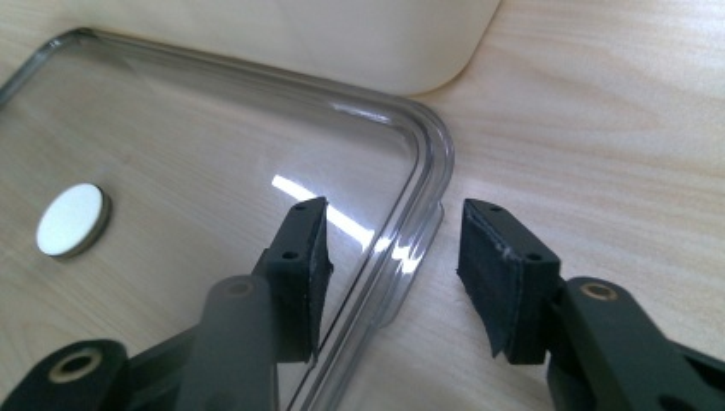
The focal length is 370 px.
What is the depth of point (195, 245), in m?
0.148
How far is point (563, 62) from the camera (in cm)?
13.8
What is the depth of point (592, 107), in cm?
12.7
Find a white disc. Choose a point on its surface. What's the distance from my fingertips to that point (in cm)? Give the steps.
Where the fingertips would meet: pixel (391, 233), depth ≈ 11.2 cm
White disc: pixel (74, 221), depth ≈ 16.5 cm
Ahead = object depth - fingertip depth = 16.5 - 11.2 = 5.3 cm
Right of the fingertips ≈ -13.8 cm
Down from the fingertips ≈ -0.1 cm
Straight-line distance = sqrt(ahead^2 + right^2 + down^2) = sqrt(5.3^2 + (-13.8)^2 + (-0.1)^2) = 14.8 cm
